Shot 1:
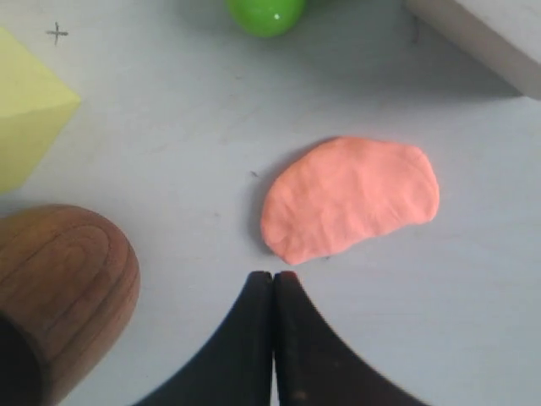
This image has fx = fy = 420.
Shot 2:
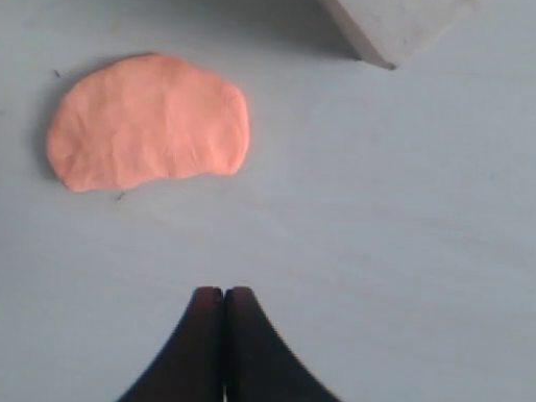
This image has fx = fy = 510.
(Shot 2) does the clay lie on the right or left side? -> Left
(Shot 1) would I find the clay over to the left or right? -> Right
